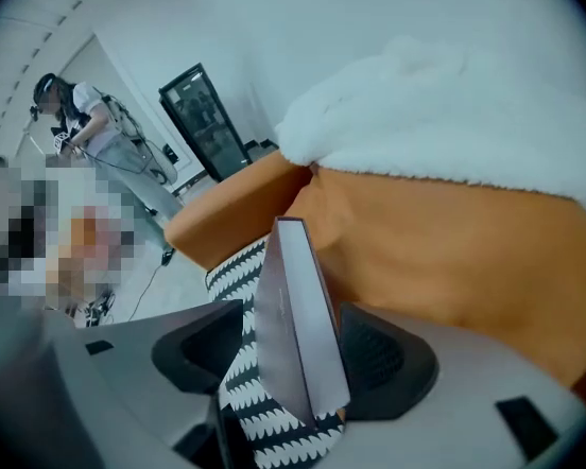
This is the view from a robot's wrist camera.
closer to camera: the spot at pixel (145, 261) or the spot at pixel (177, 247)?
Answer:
The spot at pixel (177, 247) is closer.
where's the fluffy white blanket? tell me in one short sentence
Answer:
it's draped over the back of the orange sofa.
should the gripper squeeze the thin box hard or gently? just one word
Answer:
gently
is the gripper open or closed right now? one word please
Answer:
open
